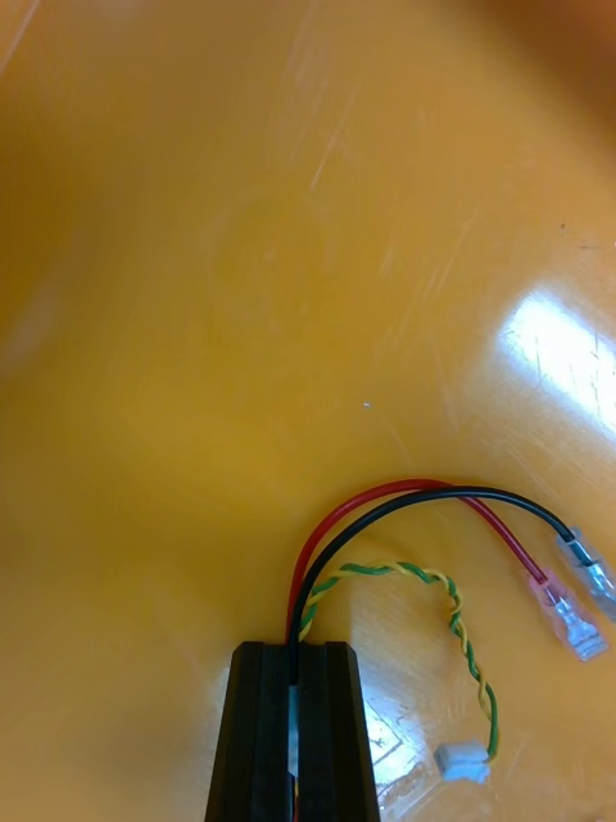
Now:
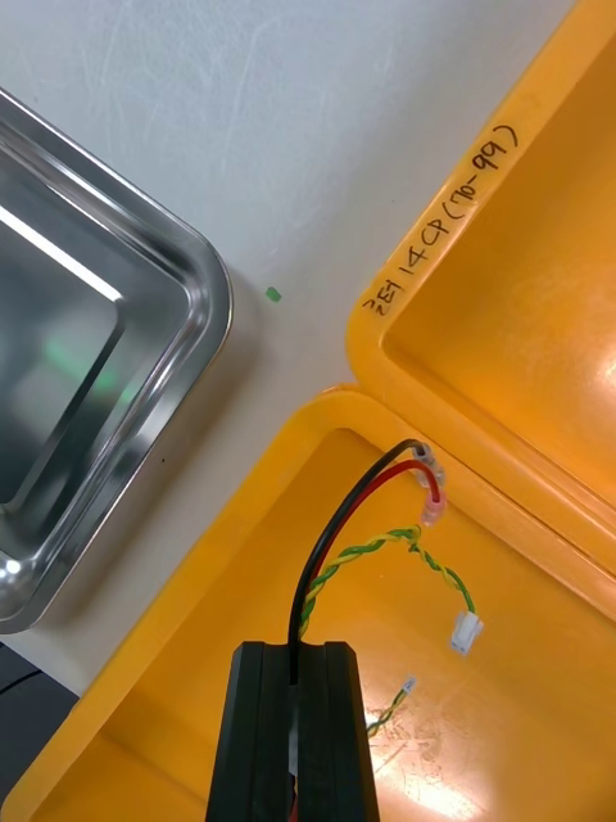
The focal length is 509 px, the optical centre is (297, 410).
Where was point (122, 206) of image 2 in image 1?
out of view
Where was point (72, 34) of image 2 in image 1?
out of view
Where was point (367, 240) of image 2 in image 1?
out of view
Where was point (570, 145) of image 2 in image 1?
out of view
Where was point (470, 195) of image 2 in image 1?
out of view
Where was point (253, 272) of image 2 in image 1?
out of view
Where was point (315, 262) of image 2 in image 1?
out of view
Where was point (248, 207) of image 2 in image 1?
out of view
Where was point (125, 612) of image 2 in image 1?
out of view
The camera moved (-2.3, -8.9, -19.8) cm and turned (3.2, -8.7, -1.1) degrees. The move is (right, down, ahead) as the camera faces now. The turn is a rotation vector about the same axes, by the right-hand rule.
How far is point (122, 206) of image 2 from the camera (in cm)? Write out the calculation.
Match in image 1: out of view, so can't triangulate
Depth by eye ≈ 23.1 cm
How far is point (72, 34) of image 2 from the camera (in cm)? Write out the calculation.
Match in image 1: out of view, so can't triangulate
Depth by eye ≈ 24.5 cm
